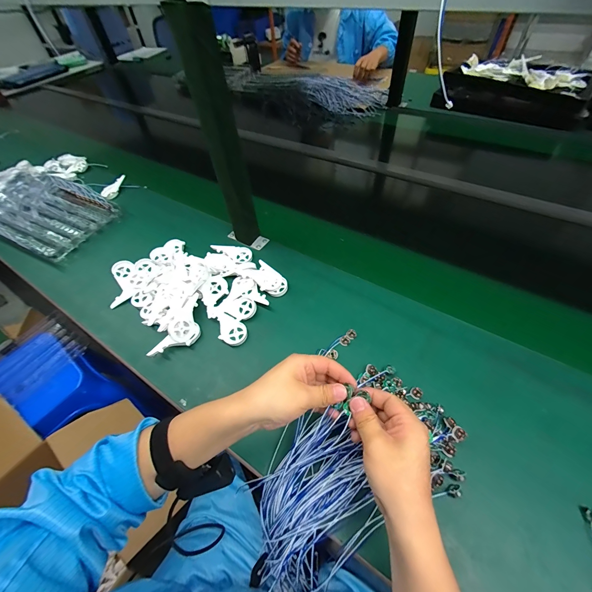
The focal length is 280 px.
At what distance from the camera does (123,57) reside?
5.922 ft

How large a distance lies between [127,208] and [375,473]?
2.793 feet

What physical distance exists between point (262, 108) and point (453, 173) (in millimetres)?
1398

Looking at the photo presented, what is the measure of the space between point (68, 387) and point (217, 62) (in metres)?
0.874

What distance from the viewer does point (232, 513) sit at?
1.657ft

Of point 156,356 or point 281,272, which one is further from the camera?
point 281,272

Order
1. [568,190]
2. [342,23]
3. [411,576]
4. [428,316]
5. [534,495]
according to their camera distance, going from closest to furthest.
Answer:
[411,576]
[534,495]
[428,316]
[568,190]
[342,23]

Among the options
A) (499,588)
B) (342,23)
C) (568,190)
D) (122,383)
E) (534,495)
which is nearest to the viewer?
(499,588)

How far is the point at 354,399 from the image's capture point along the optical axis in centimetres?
31.7

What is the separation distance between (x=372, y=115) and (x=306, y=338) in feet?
3.202

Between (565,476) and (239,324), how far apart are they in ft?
1.700

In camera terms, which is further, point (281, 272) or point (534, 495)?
point (281, 272)

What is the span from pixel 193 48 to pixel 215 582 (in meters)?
0.767

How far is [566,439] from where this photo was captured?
386mm

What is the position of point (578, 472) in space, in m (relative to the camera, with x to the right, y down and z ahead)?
(0.368, 0.230, 0.366)

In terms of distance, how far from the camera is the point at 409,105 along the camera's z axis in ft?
3.534

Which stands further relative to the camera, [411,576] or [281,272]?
[281,272]

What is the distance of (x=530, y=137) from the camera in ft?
3.303

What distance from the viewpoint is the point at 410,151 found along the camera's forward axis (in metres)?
2.001

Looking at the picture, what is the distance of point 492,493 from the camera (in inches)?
13.86

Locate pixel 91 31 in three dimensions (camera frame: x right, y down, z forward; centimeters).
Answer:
(-117.4, -151.7, 160.7)

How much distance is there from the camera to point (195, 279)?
568 millimetres

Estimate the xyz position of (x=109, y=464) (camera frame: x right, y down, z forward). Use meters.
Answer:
(-0.201, 0.181, 0.302)
